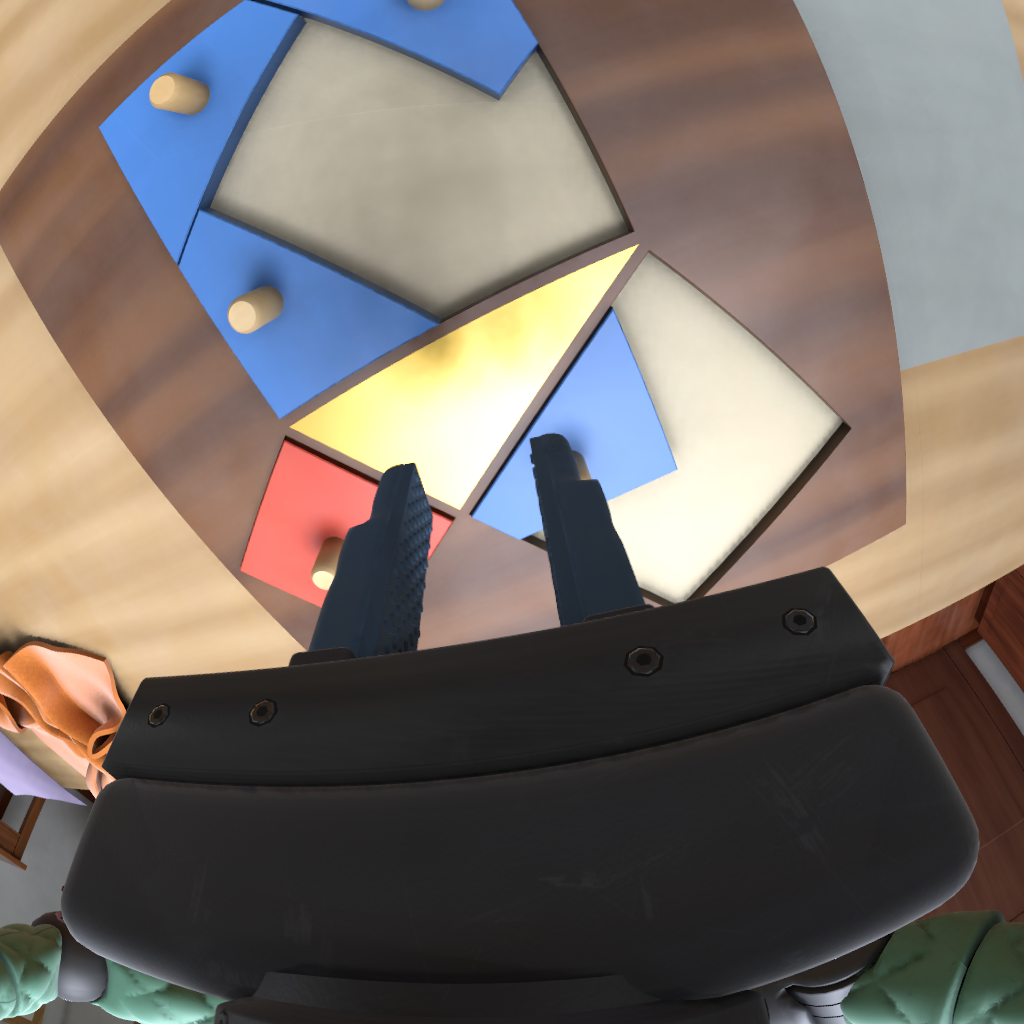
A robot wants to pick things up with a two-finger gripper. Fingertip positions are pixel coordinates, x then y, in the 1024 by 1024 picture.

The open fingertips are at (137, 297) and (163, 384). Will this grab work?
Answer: No

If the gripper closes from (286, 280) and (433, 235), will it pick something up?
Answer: No

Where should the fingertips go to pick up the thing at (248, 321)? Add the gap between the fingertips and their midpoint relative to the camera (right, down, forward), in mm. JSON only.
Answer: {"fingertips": [[245, 261], [284, 347]], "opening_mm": 35, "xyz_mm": [-87, -73, 160]}

